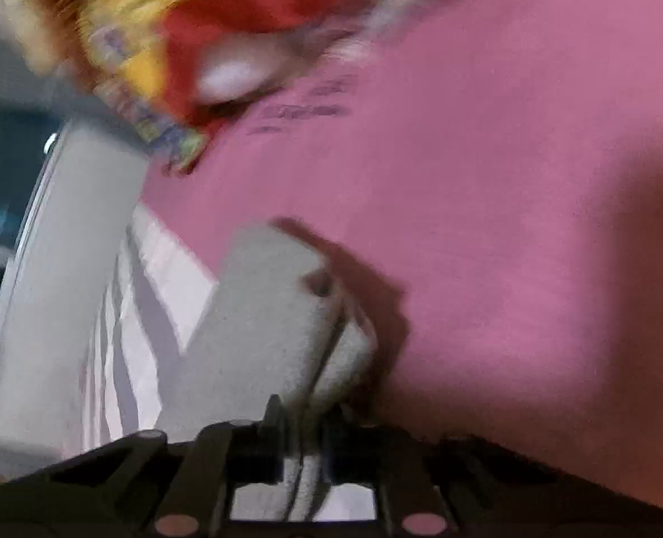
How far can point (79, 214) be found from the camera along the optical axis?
1.781 m

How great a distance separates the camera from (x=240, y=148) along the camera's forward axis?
398 mm

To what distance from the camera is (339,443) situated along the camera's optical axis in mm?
97

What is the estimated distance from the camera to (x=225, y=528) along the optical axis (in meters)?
0.054

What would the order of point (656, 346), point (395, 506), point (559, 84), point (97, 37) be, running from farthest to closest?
point (97, 37), point (559, 84), point (656, 346), point (395, 506)

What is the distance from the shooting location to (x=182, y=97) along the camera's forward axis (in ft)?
1.296

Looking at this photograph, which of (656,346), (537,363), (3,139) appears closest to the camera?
(656,346)

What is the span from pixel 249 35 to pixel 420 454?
1.193 feet

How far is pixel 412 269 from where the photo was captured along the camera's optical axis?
16.2 cm

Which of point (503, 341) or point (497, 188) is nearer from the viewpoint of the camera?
point (503, 341)

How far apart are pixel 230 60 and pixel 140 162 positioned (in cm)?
181.5

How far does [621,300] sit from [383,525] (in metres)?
0.085

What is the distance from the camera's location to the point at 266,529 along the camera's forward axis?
5.4 centimetres

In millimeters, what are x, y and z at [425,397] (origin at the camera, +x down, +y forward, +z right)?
(42, 134, 32)

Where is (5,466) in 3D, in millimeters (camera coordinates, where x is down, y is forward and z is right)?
(993, 1517, -1698)

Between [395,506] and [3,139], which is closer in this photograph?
[395,506]

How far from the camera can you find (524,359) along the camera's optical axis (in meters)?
0.112

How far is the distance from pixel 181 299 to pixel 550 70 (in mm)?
337

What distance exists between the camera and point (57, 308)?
176.1cm

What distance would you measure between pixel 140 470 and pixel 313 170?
0.216 meters

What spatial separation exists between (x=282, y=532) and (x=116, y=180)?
214.0 centimetres

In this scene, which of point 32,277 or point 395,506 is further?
point 32,277

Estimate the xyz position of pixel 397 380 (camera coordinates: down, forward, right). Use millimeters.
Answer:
(40, 146, 24)
